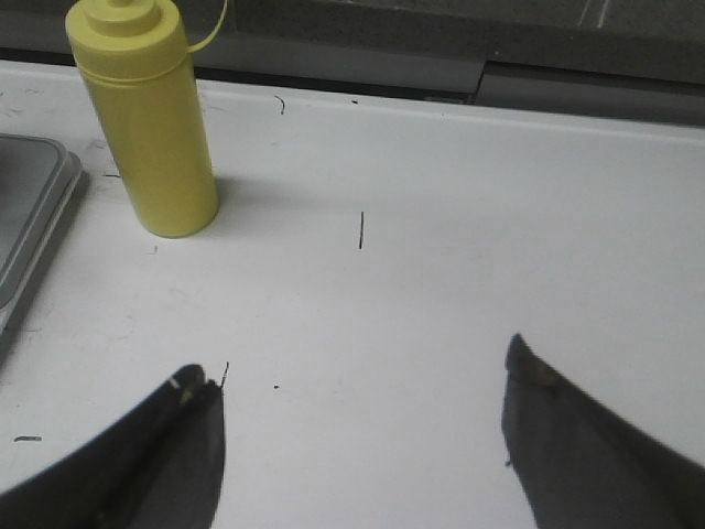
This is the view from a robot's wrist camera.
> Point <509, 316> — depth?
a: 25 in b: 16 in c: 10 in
b
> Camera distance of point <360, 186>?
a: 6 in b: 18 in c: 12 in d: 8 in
b
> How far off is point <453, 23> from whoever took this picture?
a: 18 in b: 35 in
a
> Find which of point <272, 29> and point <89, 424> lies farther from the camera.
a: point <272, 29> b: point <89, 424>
a
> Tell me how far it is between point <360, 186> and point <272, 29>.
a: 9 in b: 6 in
b
